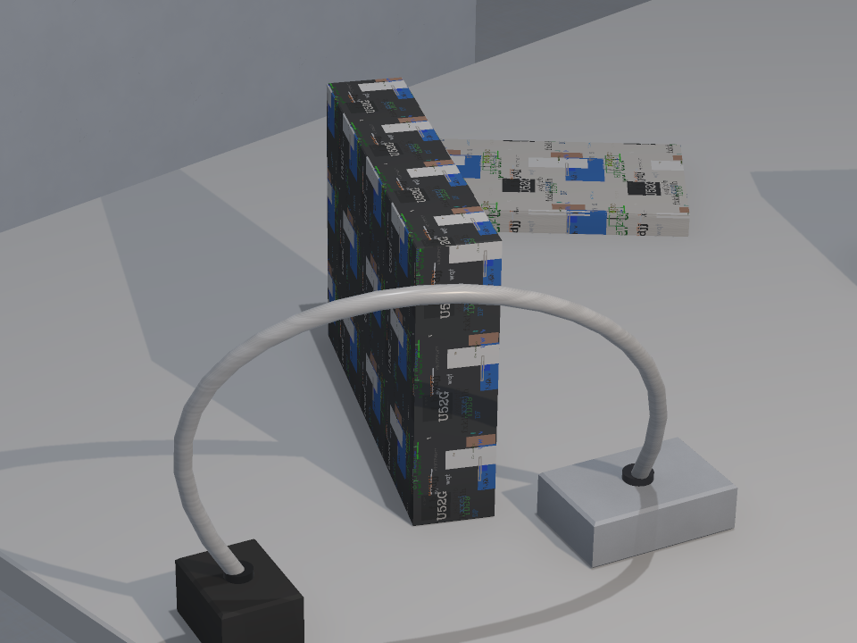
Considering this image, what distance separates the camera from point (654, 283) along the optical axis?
194.2 centimetres

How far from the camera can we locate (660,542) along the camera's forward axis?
1611 mm

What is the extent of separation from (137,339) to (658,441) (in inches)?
17.70

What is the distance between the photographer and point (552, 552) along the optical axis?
1.611 m

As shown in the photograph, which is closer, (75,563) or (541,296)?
(541,296)

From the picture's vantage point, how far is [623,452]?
1655mm

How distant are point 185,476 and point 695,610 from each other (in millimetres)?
328

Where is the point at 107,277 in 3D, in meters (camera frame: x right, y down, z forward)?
(-0.241, -0.033, 1.940)

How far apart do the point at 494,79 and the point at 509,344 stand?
498mm

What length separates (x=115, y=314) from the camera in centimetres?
188.6

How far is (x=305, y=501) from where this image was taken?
1.661m

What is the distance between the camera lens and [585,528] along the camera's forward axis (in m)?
1.590

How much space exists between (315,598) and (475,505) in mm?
135

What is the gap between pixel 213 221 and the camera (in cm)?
202.7

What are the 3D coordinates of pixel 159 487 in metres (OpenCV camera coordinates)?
(-0.174, 0.107, 1.674)

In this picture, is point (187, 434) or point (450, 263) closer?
point (187, 434)

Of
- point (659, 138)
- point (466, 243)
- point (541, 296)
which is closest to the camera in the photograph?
point (541, 296)

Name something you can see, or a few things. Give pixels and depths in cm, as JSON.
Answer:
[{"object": "box", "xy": [416, 350], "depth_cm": 157.7}]
